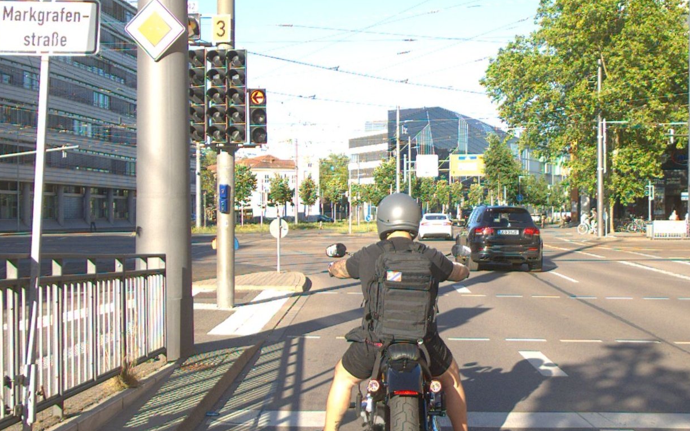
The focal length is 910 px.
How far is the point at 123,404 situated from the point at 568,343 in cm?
592

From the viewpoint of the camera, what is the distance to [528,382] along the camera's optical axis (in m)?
8.28

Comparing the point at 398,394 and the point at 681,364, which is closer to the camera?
the point at 398,394

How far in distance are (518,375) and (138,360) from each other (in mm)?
3614

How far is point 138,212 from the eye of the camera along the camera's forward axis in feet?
213

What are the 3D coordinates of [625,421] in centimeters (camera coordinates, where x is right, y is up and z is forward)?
(210, -147, 673)

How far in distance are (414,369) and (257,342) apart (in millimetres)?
5817

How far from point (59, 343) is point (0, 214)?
76140 mm

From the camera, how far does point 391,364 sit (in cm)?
491

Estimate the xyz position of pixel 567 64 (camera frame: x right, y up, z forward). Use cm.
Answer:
(1572, 1017, 6348)

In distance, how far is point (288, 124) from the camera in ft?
145

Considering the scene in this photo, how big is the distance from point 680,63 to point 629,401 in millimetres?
56345

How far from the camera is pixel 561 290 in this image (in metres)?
18.1

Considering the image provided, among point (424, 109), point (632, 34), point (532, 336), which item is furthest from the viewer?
point (632, 34)

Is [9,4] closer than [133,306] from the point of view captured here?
Yes

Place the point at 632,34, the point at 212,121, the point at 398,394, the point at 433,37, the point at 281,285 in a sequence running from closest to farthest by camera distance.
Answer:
the point at 398,394 < the point at 212,121 < the point at 281,285 < the point at 433,37 < the point at 632,34

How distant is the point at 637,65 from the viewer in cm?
6164

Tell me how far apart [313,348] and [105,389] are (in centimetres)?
352

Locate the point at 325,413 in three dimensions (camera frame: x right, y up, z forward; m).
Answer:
(-0.31, -2.96, 14.31)

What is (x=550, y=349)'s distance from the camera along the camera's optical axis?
10.1 meters

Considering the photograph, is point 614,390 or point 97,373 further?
point 614,390

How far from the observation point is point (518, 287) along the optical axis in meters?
18.7

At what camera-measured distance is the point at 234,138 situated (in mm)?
13851
